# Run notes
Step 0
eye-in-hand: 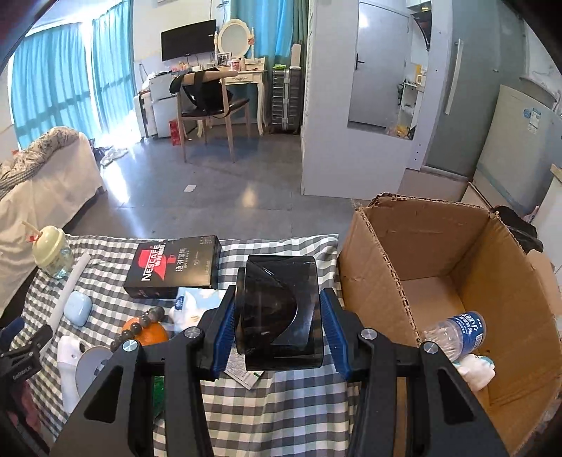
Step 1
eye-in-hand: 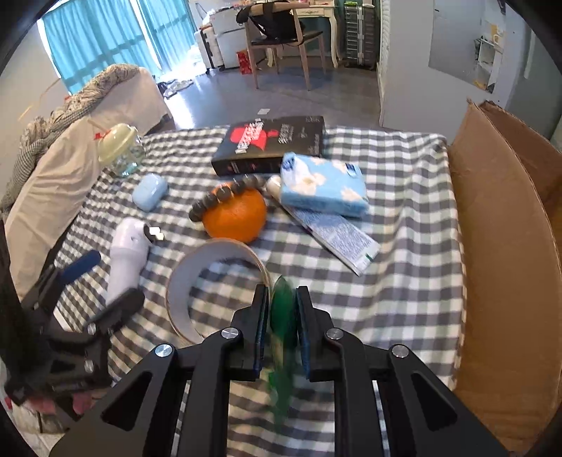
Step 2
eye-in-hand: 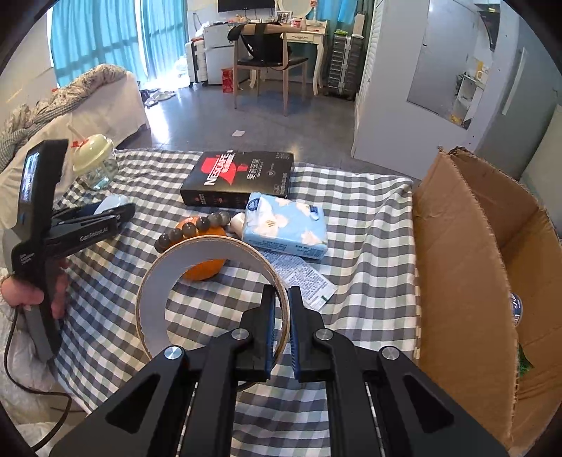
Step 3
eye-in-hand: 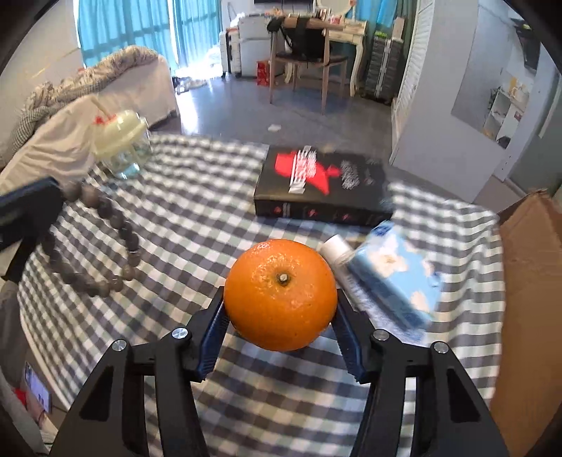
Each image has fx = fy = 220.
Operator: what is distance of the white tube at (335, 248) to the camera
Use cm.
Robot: 15.6 cm
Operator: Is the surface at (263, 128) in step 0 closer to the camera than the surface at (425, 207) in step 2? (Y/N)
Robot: N
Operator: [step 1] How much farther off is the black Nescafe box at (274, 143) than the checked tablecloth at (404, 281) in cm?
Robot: 8.0 cm
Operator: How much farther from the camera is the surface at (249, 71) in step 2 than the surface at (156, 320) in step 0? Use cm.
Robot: 189.6 cm
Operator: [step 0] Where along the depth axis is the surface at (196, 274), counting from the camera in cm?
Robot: 22.8 cm
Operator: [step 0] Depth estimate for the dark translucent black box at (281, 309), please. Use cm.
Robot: 10.9 cm
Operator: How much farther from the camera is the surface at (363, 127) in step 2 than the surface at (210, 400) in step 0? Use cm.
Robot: 86.9 cm
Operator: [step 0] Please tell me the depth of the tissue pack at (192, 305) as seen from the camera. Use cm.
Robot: 19.0 cm
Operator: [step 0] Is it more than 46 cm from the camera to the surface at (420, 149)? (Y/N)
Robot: Y
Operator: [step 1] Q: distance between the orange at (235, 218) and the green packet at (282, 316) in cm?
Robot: 8.7 cm
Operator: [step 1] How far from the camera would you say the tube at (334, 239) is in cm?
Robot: 17.4 cm
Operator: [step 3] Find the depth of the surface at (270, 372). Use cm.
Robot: 12.1 cm
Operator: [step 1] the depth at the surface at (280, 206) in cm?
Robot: 20.4 cm
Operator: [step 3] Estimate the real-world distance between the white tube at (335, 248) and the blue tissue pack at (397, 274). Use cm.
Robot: 5.0 cm
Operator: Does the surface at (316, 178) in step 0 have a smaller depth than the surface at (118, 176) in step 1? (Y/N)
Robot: N
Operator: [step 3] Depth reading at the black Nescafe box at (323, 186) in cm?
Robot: 17.9 cm
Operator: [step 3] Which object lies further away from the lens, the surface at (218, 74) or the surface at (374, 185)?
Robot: the surface at (218, 74)
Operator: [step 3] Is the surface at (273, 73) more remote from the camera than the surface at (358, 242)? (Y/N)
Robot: Y
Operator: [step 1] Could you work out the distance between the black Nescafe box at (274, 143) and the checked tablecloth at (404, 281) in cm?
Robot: 18.0 cm
